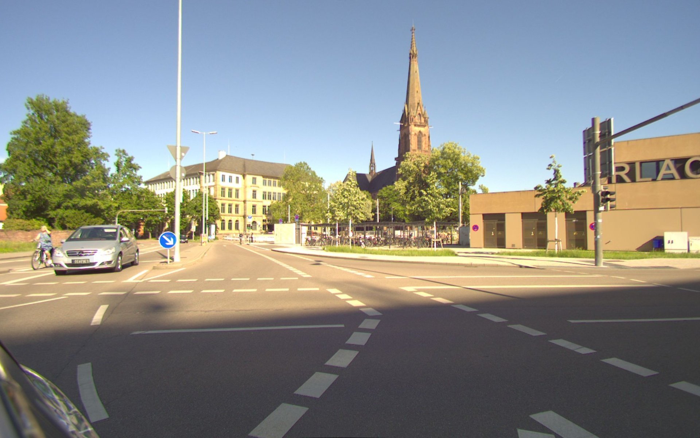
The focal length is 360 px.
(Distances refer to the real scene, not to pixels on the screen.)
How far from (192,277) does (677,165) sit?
29.7 metres

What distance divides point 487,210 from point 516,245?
3.52 meters

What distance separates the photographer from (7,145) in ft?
227

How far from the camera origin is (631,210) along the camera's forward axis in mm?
24893

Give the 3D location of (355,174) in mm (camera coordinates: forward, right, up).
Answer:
(27663, 831, 3176)

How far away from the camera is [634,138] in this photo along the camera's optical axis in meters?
24.9

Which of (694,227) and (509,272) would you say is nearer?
(509,272)

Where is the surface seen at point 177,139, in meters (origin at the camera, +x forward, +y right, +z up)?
(14.50, -6.65, 3.02)

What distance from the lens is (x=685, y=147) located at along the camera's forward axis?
921 inches

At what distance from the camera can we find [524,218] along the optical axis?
29.0 m

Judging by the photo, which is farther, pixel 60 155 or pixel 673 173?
pixel 60 155

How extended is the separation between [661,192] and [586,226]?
4.71 metres

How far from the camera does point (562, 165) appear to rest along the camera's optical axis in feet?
69.1

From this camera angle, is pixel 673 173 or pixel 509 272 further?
pixel 673 173

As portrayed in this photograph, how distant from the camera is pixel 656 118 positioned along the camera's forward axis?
12.8 meters

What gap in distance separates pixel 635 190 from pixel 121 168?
68.0 metres

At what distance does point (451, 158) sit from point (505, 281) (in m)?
70.5

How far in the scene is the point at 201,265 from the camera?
46.7 ft

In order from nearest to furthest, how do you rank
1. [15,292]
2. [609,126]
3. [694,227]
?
[15,292] → [609,126] → [694,227]

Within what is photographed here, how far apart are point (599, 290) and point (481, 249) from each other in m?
21.5

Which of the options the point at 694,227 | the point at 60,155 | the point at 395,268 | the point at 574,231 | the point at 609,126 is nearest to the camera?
the point at 395,268

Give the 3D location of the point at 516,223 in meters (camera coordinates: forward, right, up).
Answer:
(29.05, 13.73, -0.45)

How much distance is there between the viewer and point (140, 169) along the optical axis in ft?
209
